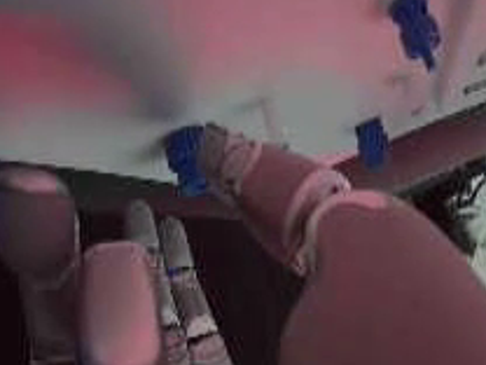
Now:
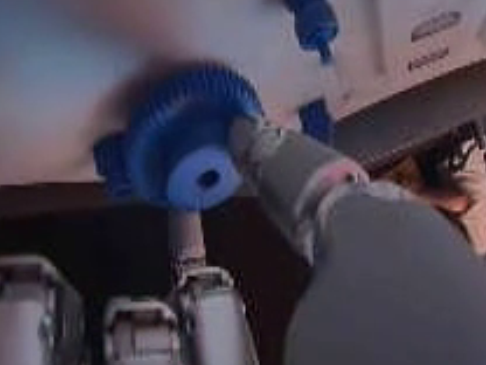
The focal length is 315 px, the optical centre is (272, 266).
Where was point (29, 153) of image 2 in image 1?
[106, 133]
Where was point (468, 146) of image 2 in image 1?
[478, 181]
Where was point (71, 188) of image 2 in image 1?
[126, 188]
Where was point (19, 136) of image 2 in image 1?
[104, 110]
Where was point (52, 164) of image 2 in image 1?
[123, 153]
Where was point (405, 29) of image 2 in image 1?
[476, 52]
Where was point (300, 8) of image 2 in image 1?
[407, 18]
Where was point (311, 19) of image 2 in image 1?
[419, 29]
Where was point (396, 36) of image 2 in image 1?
[467, 58]
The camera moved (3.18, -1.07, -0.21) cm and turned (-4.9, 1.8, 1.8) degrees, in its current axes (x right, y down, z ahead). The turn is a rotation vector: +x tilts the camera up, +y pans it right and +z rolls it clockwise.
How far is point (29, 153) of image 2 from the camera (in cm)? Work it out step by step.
Match in image 1: (106, 133)
Lens distortion: too large to triangulate
Depth ≈ 10.5 cm
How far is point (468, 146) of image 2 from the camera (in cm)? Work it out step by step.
Match in image 1: (478, 181)
Lens distortion: too large to triangulate
Depth ≈ 117.7 cm
